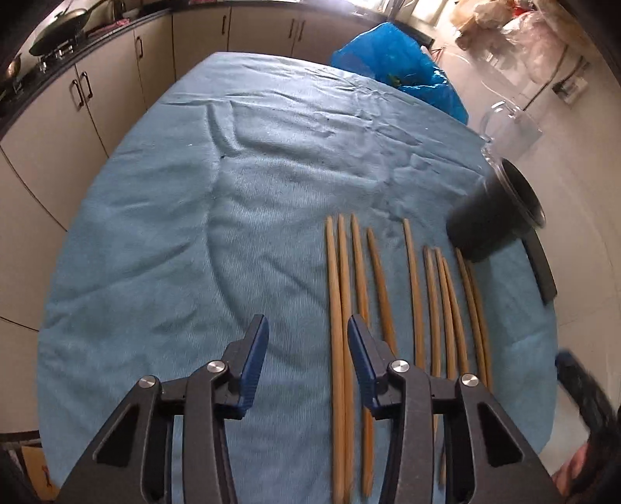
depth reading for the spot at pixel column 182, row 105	228 mm
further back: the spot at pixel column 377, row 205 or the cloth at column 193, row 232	the spot at pixel column 377, row 205
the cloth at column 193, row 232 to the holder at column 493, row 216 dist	266 mm
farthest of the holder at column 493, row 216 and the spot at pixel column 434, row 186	the spot at pixel column 434, row 186
